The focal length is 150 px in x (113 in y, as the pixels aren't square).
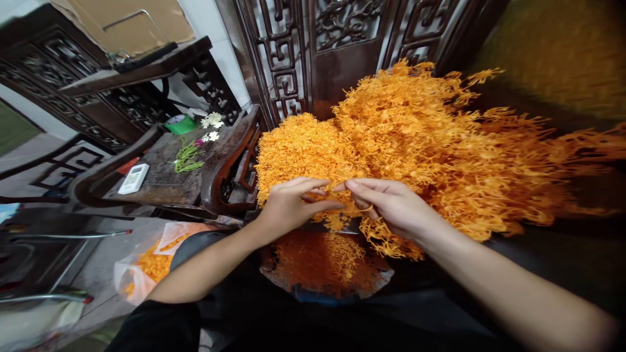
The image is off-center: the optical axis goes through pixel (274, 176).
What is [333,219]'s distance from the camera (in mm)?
423

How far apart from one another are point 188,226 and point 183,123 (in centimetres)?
54.2

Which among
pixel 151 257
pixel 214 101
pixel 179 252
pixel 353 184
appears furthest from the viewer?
pixel 151 257

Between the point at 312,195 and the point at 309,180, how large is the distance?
0.066m

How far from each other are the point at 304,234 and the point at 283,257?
180 mm

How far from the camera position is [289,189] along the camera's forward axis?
0.706 ft

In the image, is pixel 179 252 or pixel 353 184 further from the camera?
pixel 179 252

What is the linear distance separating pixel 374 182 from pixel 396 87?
340 millimetres

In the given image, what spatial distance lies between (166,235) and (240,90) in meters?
0.804

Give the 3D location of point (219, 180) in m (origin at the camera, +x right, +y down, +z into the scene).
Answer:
(-0.116, 0.012, 0.324)

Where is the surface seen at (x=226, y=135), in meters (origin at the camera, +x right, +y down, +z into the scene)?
(-0.162, -0.181, 0.518)

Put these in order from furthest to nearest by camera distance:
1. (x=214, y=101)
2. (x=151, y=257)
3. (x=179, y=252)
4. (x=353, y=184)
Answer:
(x=151, y=257) > (x=214, y=101) > (x=179, y=252) > (x=353, y=184)

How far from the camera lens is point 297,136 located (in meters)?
0.456

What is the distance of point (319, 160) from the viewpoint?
0.432 metres

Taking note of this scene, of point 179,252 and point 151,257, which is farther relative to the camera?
point 151,257

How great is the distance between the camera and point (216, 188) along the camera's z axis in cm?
31.5

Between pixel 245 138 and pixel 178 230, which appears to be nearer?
pixel 245 138

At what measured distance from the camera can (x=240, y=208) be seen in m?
0.401

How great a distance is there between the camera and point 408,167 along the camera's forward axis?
0.308m

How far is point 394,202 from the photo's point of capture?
0.183 m

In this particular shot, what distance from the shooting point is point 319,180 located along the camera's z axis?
23.9 centimetres

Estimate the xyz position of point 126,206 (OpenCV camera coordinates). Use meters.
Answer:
(-0.658, 0.180, 0.685)

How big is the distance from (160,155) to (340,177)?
60.6 centimetres
